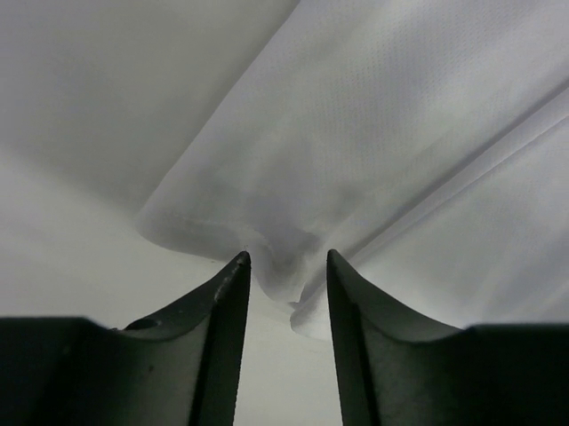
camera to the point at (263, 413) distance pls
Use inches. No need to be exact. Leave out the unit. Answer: 9
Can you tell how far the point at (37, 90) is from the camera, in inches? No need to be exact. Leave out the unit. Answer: 5
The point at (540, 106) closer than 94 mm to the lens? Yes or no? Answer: no
